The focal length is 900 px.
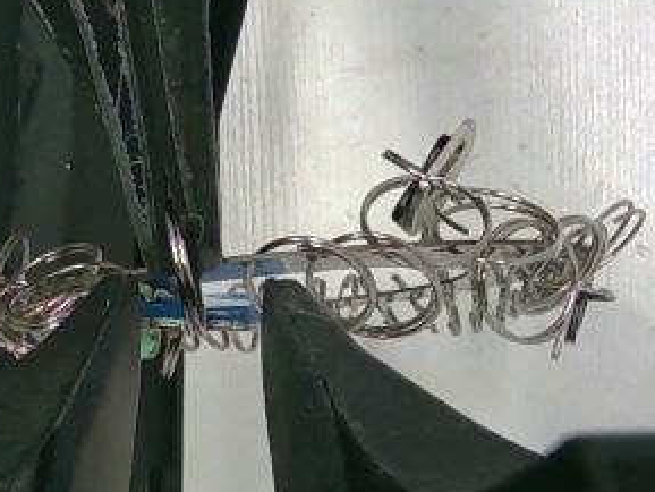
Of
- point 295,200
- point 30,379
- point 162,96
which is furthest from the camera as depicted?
point 295,200

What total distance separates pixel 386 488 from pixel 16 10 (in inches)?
16.66

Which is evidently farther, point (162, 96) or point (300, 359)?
point (162, 96)

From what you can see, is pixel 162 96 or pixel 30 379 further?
pixel 162 96

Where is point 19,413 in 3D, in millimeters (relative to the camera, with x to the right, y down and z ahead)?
(-31, 17, 87)

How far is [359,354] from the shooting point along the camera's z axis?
0.109 metres

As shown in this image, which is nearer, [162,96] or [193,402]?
[162,96]

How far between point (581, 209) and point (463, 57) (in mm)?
81

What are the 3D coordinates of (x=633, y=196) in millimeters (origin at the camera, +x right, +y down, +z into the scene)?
(122, -21, 377)

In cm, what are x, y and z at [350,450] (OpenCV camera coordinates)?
(0.2, 1.8, 8.0)

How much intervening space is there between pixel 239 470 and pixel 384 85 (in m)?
0.182

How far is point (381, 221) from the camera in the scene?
0.395 m

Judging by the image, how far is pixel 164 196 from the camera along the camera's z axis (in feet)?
0.453

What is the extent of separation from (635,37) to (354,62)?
116mm

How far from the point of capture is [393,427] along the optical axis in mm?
86

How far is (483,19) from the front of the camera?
0.390 m

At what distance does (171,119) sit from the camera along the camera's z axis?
0.132 meters

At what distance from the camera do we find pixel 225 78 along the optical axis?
164 mm

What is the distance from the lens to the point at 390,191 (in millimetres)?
386

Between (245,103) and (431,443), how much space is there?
1.114 feet

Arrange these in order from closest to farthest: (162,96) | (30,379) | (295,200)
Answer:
(30,379), (162,96), (295,200)

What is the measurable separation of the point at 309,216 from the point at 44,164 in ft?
0.443

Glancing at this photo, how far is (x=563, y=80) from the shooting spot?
1.258ft
